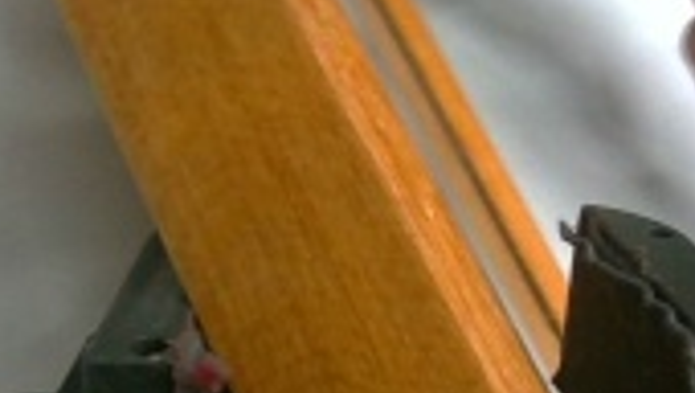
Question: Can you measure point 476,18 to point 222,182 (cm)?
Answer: approx 17.4 centimetres

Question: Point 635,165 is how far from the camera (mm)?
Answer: Its depth is about 250 millimetres.

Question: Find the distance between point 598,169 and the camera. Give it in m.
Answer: Close to 0.240 metres.

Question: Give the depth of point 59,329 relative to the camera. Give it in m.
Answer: About 0.140 metres from the camera.

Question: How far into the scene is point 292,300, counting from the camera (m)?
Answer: Looks like 0.079 metres.

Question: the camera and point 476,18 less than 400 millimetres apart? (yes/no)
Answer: Yes.

